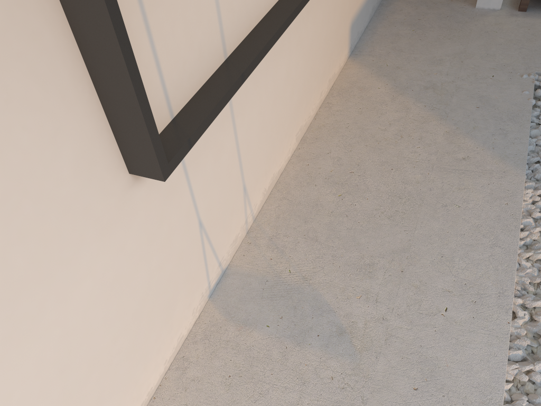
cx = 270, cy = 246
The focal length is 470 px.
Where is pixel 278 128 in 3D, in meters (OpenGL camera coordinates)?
(0.03, 0.53, -2.09)

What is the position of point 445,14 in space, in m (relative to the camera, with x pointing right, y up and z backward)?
(1.22, 1.61, -3.24)

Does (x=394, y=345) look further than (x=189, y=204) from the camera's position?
Yes

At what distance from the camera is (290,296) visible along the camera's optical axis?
1.81m

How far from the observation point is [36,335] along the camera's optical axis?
101cm

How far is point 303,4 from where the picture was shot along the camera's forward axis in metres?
1.72

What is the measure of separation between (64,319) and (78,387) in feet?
0.72

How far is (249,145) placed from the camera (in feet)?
6.01

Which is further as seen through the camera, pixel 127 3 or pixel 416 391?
pixel 416 391

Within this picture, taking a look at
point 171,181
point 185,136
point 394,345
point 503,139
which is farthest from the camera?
point 503,139

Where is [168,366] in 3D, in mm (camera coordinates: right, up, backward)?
(-359, -422, -1646)

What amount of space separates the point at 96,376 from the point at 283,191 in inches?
48.9

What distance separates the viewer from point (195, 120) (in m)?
1.25

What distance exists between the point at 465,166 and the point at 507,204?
0.29 metres

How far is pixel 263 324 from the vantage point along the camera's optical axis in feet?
5.69

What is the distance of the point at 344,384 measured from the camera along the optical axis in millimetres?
1558

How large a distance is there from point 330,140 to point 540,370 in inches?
55.8

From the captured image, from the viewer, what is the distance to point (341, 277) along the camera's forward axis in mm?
1846

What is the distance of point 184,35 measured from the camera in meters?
1.22

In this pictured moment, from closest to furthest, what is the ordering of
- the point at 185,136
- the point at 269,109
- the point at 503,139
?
1. the point at 185,136
2. the point at 269,109
3. the point at 503,139

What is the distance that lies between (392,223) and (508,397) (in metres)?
0.81

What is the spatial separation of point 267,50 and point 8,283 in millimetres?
1060

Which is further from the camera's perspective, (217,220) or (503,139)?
(503,139)
